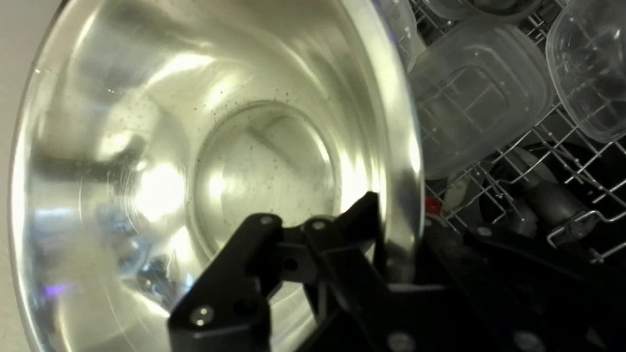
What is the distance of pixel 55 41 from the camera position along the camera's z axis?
0.198 m

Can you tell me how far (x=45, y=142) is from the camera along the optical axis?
0.708ft

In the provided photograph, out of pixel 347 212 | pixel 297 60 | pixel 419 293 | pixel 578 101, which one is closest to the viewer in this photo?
pixel 419 293

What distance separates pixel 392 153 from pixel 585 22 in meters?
0.418

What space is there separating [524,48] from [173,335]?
43.6 cm

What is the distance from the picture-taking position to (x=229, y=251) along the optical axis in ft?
0.360

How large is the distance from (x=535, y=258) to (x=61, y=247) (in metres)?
0.250

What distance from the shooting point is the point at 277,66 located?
0.662 feet

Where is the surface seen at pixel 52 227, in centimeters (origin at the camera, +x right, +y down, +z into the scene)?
(-16.1, 3.1, 22.1)

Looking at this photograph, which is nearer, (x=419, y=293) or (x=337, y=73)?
(x=419, y=293)

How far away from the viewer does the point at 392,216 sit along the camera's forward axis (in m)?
0.112

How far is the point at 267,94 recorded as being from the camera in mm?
218

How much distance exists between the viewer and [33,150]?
0.699 feet

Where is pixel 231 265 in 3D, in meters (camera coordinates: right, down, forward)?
(-0.024, 0.026, 0.103)

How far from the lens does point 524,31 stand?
0.407 m

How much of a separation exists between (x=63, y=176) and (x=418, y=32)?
1.308 feet

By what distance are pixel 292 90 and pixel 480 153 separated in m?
0.333

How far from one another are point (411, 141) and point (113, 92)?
0.643 feet

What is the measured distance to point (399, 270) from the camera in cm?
11.1

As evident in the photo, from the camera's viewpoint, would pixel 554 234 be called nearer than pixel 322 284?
No

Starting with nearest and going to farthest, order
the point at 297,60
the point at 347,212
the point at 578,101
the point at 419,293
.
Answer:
1. the point at 419,293
2. the point at 347,212
3. the point at 297,60
4. the point at 578,101

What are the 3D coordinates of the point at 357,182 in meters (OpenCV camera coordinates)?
(0.022, 0.003, 0.187)
